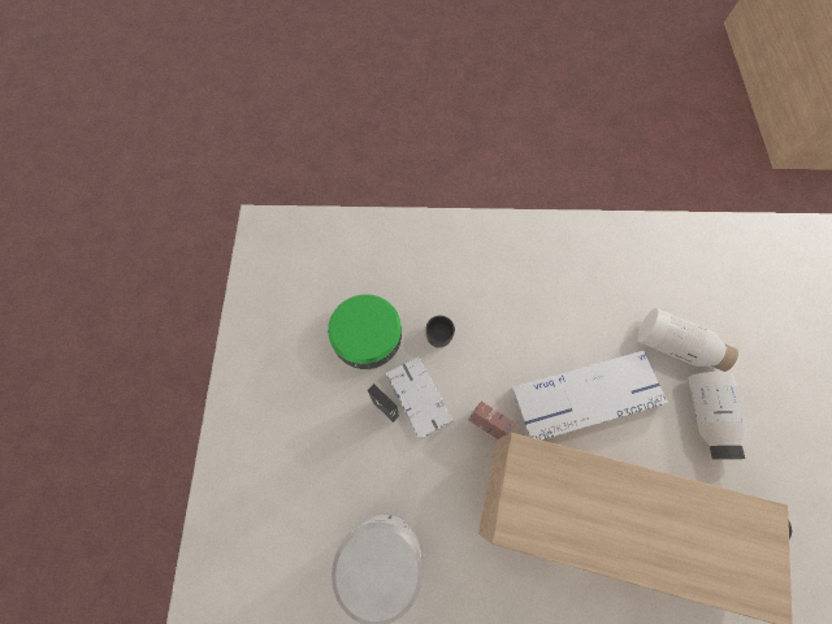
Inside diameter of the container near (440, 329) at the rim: 3.1 centimetres
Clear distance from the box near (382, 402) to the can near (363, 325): 3.4 centimetres
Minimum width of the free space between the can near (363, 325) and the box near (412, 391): 1.1 centimetres
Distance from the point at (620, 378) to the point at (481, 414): 17.5 centimetres
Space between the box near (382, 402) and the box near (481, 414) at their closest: 7.9 centimetres
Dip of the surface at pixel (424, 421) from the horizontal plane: 0°
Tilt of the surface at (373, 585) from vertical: 90°
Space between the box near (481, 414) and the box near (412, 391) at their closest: 1.7 centimetres
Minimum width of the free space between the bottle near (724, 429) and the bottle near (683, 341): 0.6 centimetres
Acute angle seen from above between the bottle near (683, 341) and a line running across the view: 26°
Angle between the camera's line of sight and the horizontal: 69°
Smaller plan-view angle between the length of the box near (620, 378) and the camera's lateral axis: 15°
